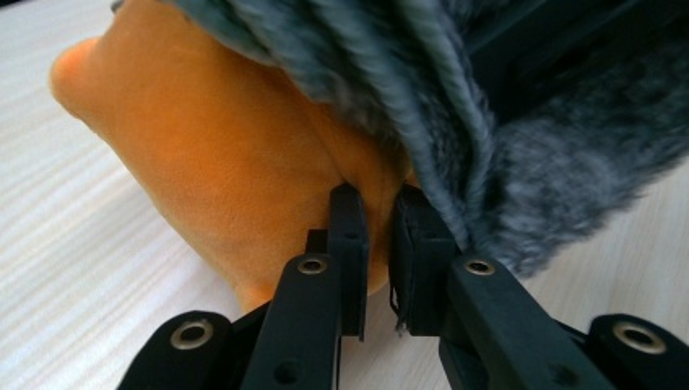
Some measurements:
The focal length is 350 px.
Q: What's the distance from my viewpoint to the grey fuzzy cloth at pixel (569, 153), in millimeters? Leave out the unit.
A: 81
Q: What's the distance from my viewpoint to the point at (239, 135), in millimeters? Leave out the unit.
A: 95
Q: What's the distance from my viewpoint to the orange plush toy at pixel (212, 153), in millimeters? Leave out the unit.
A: 96
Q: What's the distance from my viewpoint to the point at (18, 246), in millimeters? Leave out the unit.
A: 166
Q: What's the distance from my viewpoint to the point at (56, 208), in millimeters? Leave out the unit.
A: 179
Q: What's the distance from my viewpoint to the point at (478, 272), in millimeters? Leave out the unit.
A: 69
